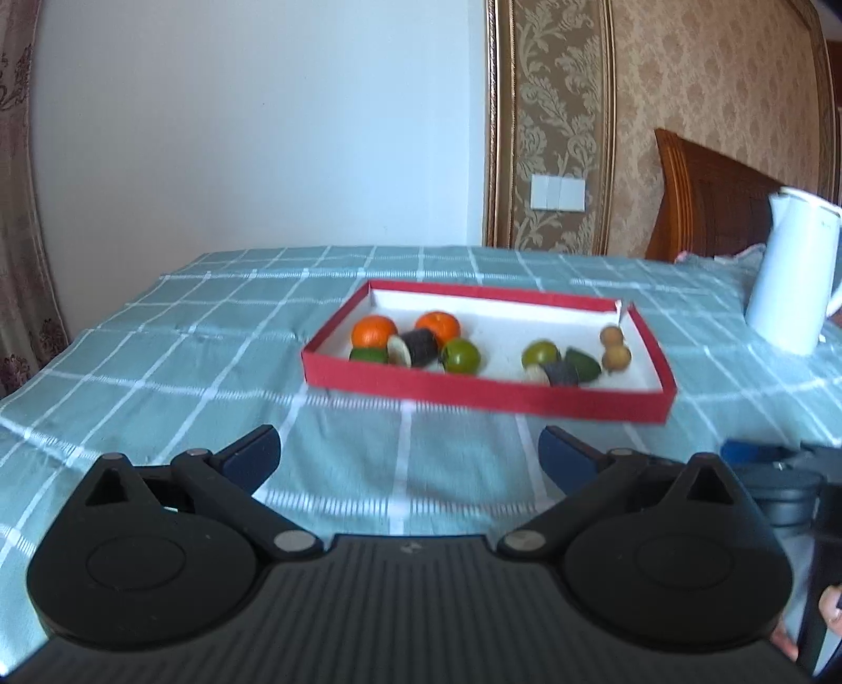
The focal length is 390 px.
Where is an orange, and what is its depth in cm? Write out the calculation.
Pixel: (372, 331)
Opposite edges: (351, 331), (397, 331)
Size in pixels = 397 - 351 = 46 px
True size: about 4.2 cm
Distance from the camera = focal length * true size / size in pixels = 390 * 4.2 / 46 = 35.6 cm
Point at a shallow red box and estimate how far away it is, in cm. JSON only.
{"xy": [501, 321], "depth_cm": 43.2}
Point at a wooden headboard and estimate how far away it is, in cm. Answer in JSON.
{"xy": [714, 205], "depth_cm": 99.4}
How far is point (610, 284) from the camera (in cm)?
56.7
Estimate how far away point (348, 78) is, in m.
0.772
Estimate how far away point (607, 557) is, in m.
0.050
